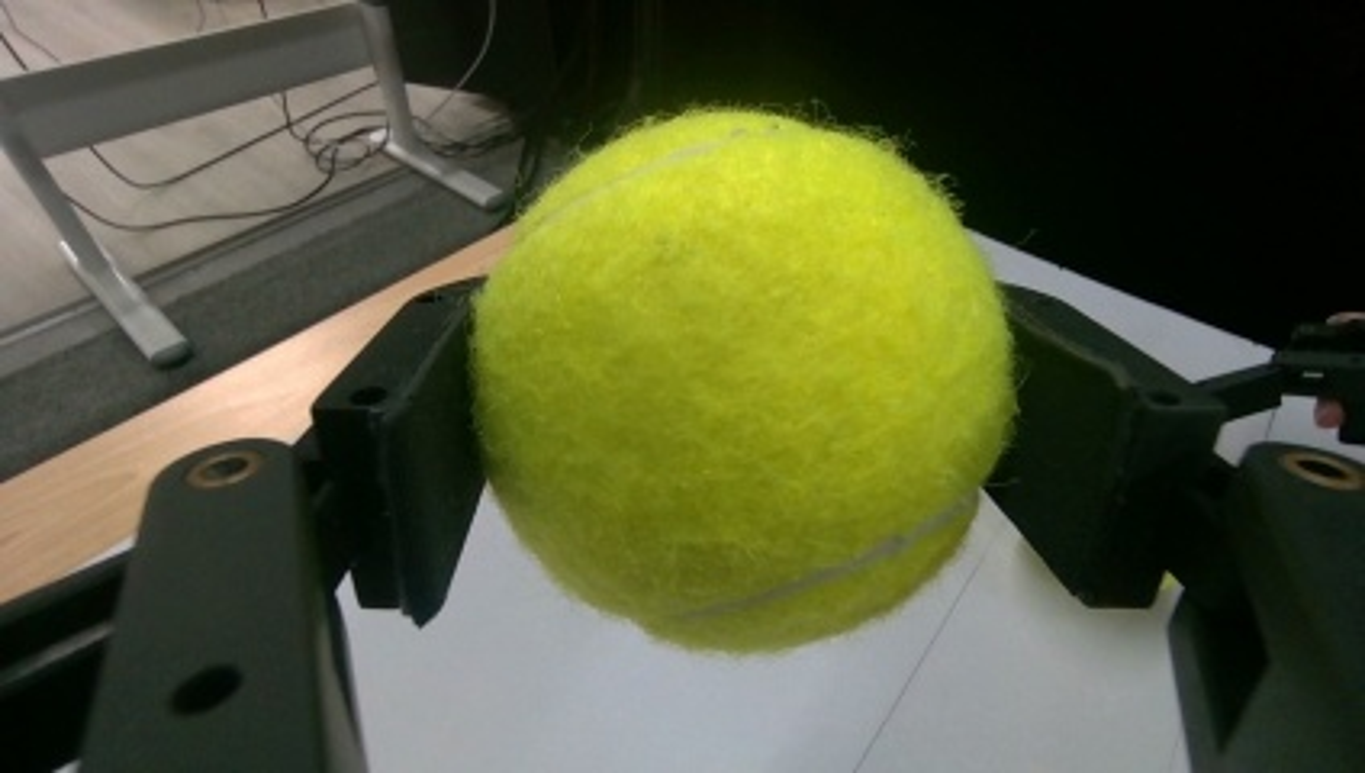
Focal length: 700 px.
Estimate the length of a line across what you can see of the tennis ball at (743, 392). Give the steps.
Physical span ~ 5.5 cm
Edge pixels: (729, 112), (756, 652)
Apparent span = sqrt((756 - 729)**2 + (652 - 112)**2) = 541 px
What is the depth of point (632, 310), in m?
0.058
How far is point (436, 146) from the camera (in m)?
1.984
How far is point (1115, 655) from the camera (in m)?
0.298
